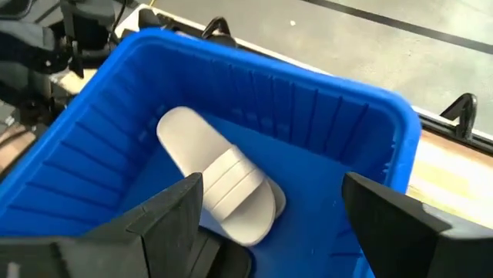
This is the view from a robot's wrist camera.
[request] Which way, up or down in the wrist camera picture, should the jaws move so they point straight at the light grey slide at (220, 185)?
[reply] down
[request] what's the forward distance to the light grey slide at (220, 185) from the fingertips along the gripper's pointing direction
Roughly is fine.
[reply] 21 cm
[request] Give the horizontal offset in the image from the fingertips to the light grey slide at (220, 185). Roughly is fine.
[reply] 5 cm to the left
